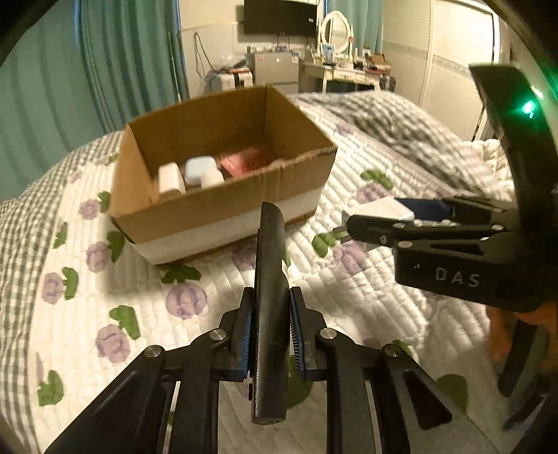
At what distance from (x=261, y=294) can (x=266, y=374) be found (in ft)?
0.13

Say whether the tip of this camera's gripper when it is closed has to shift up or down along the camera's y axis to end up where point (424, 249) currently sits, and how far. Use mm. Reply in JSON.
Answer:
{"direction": "up", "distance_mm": 30}

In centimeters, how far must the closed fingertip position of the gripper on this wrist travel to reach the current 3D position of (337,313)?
10.6

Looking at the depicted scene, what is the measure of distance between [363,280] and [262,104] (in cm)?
29.3

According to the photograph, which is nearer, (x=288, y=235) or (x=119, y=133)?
(x=288, y=235)

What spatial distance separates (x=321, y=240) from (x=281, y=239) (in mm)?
137

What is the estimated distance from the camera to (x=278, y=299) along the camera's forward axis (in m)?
0.10

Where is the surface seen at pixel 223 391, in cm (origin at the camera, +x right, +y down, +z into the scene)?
(-4.1, 13.2, 15.0)

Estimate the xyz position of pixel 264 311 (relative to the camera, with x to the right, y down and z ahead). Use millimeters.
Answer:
(-3, 33, 96)

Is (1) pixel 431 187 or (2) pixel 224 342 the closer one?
(2) pixel 224 342

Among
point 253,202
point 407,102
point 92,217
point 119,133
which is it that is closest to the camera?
point 253,202

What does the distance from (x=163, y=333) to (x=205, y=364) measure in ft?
0.51

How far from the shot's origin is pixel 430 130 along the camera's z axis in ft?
0.87

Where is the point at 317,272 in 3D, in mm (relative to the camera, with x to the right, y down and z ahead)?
(51, 37, 231)

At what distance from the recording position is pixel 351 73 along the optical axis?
4.781 ft

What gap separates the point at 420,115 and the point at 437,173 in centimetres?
14.9

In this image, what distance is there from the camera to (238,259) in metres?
0.25

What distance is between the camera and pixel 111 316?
173 millimetres

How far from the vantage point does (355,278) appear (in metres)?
0.22

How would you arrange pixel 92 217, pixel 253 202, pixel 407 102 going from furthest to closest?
pixel 407 102 → pixel 92 217 → pixel 253 202

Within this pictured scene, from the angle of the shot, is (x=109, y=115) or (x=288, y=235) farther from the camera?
(x=109, y=115)

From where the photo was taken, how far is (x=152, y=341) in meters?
0.17

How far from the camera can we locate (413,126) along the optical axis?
0.925ft

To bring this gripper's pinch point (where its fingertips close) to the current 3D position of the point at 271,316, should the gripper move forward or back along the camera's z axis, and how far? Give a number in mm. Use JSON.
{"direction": "back", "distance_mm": 36}

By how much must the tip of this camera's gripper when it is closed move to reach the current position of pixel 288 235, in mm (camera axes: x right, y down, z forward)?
(23, -40, 139)

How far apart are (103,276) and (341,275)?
0.924ft

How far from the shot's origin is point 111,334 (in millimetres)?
159
